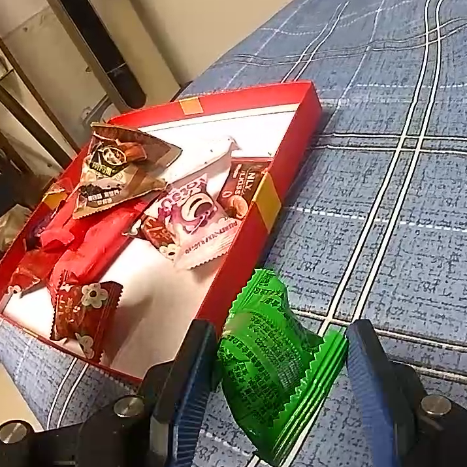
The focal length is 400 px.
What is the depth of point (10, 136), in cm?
168.7
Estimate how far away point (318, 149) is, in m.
0.32
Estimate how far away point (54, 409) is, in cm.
23.0
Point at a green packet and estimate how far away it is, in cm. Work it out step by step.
Position in the image: (268, 358)
Edge pixels: (221, 335), (323, 402)
Size in the image = sqrt((323 - 221)^2 + (402 - 335)^2) = 122 px
Physical size: about 3.4 cm
Distance from the camera = focal length * physical size / size in the image = 400 * 3.4 / 122 = 11.1 cm
